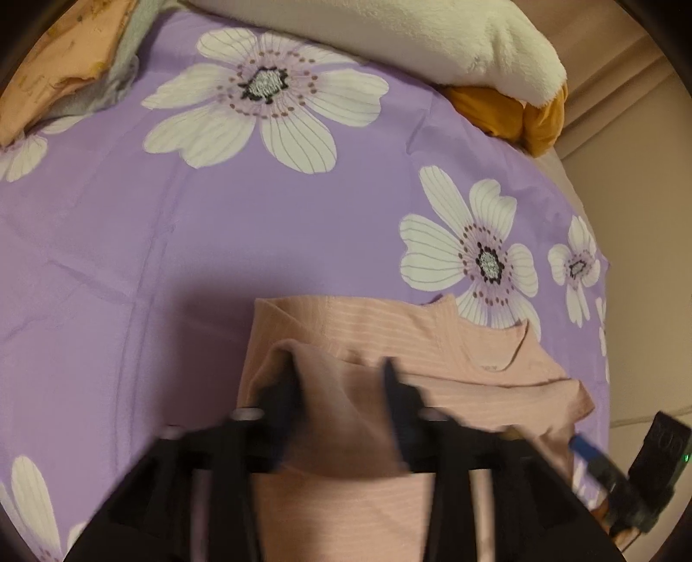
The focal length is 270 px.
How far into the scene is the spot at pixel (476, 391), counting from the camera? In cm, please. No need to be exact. 18 cm from the camera.
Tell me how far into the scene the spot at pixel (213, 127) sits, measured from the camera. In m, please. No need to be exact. The camera is 0.17 m from the spot at pixel (213, 127).
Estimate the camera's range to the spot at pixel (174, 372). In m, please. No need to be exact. About 0.12 m.
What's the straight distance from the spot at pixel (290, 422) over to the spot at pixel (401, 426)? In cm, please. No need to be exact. About 4 cm, straight-line.
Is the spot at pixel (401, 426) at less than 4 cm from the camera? nope
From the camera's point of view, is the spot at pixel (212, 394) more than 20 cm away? nope
